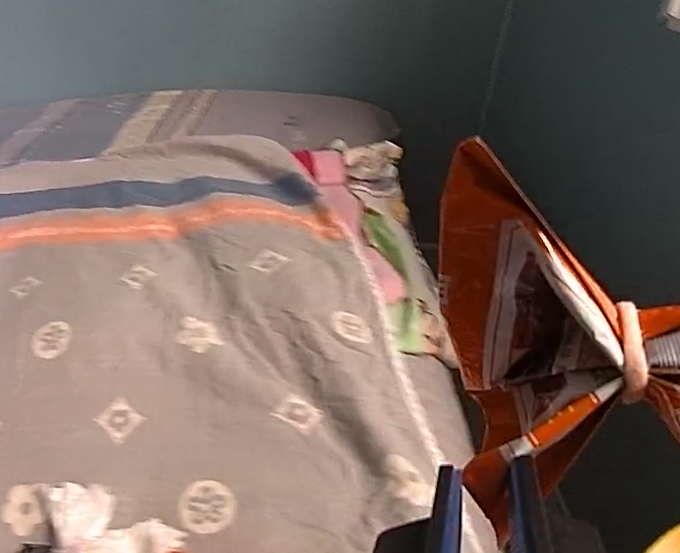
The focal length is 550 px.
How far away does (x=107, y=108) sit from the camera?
54.05 inches

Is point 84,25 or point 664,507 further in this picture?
point 84,25

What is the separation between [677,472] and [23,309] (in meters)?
0.843

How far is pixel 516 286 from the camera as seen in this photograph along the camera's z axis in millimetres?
127

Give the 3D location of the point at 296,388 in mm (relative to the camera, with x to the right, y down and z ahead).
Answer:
(-41, 98, 489)

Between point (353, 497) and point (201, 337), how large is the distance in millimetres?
226

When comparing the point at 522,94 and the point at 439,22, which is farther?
the point at 439,22

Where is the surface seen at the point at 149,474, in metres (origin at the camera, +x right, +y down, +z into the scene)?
(-0.160, 0.149, 0.406)

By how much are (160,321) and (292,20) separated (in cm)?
119.4

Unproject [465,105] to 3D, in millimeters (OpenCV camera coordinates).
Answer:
(357, -522, 1593)

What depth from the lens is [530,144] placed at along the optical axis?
4.043ft

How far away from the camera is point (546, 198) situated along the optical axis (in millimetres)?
1133

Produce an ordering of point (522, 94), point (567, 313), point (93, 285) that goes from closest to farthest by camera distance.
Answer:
point (567, 313)
point (93, 285)
point (522, 94)

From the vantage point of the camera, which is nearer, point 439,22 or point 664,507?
point 664,507

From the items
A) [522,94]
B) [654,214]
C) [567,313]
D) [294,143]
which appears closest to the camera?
[567,313]

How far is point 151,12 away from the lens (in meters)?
1.422

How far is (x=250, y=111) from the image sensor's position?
1.342m

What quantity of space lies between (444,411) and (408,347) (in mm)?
80

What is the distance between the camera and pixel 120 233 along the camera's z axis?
689 millimetres

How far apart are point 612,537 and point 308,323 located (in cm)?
63.4

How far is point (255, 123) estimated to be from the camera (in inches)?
49.40

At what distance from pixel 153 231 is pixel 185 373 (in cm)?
27.1

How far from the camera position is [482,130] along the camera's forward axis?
1.617 metres
